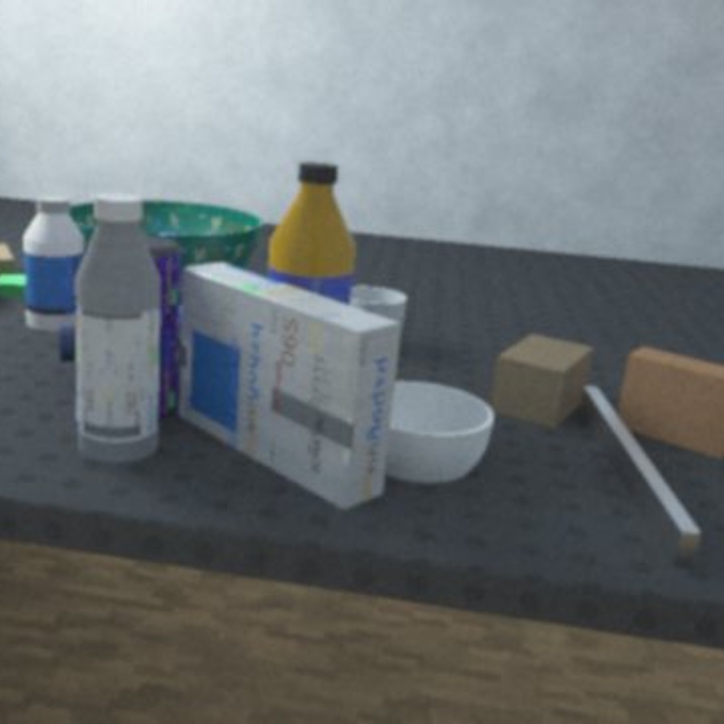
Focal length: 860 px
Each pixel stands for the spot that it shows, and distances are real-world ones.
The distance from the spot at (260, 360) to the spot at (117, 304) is 102 mm.
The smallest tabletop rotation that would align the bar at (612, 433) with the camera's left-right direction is 89°.
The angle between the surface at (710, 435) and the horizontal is 90°.
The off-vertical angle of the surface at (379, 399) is 0°.
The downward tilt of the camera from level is 19°.
